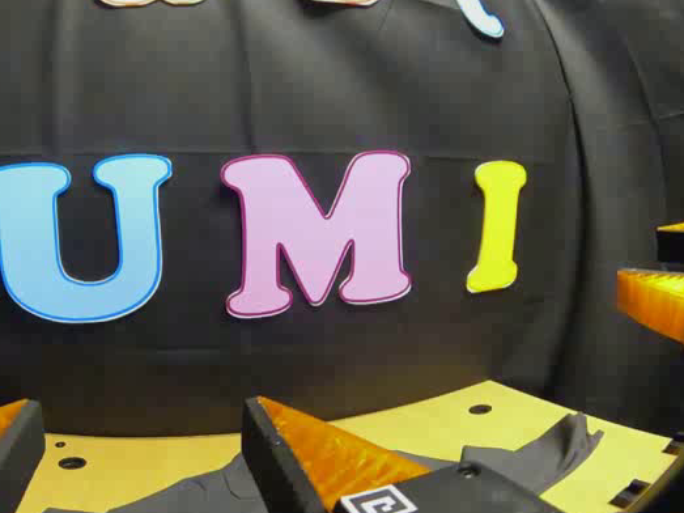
Question: quick check: pixel (472, 160) or pixel (229, 187) closer to cam?
Answer: Pixel (229, 187)

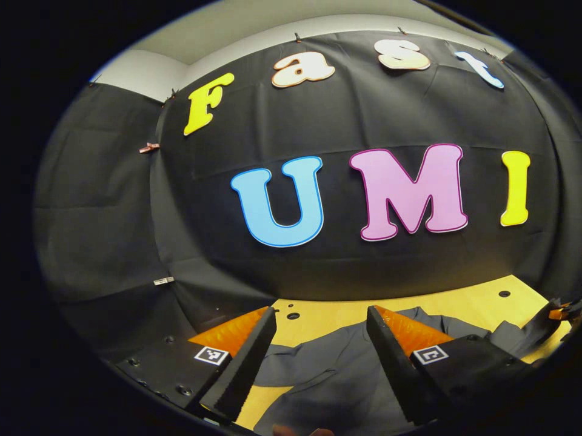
Question: quick check: pixel (438, 326) or pixel (257, 115) closer to cam?
Answer: Pixel (438, 326)

